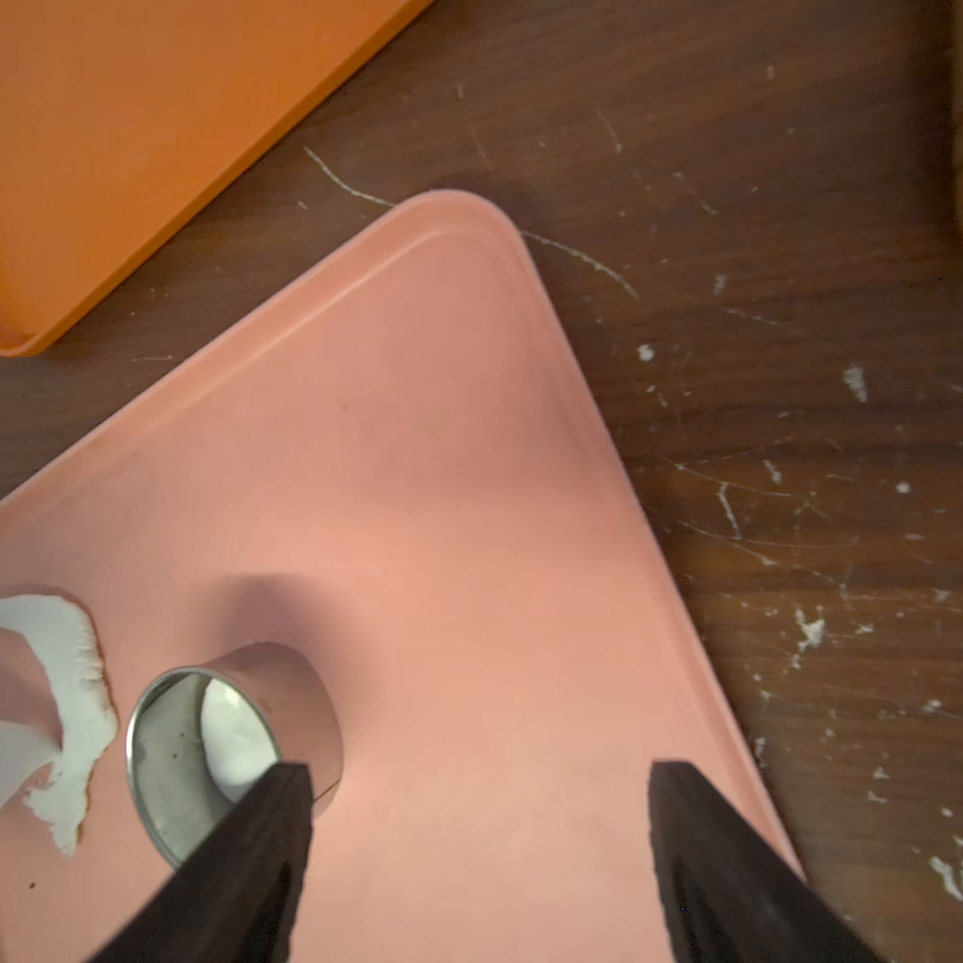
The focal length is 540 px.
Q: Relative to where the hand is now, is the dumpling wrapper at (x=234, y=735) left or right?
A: That's left.
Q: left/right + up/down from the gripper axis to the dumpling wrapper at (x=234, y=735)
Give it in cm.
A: Move 8.3 centimetres left and 9.1 centimetres down.
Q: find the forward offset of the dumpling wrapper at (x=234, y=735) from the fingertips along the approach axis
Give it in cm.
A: 8.6 centimetres more.
